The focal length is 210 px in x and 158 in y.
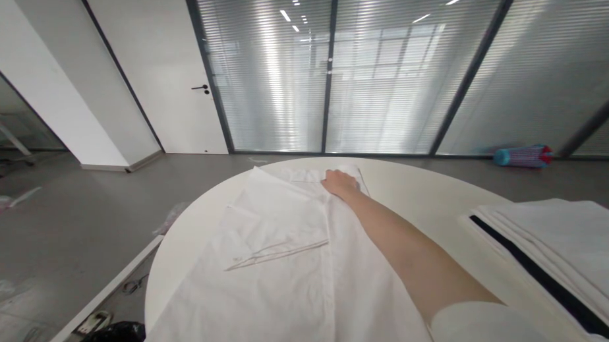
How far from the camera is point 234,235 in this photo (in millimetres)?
430

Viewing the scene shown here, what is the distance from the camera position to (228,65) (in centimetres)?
221.3

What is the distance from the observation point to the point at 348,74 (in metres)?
5.880

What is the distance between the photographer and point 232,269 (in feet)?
1.189

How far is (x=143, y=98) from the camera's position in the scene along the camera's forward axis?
2.034 metres

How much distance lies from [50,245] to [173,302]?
5.638 ft

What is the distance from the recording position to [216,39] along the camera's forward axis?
170.8 centimetres

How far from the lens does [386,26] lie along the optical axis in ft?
19.164

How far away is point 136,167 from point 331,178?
101.86 inches

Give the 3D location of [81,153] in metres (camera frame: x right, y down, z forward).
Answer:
(-2.643, -0.267, 2.143)

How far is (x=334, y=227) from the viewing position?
44.1 cm

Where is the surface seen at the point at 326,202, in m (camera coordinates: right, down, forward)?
(0.052, 0.101, 0.523)

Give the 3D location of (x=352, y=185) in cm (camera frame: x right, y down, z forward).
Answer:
(11.9, 4.9, 55.5)

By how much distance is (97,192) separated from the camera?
70.79 inches
